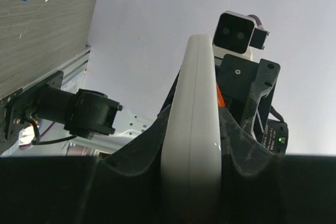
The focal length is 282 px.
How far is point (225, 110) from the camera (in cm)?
13.1
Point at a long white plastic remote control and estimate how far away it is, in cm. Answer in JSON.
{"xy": [196, 84], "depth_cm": 10.3}
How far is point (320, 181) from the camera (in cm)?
3.8
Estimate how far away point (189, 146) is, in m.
0.073
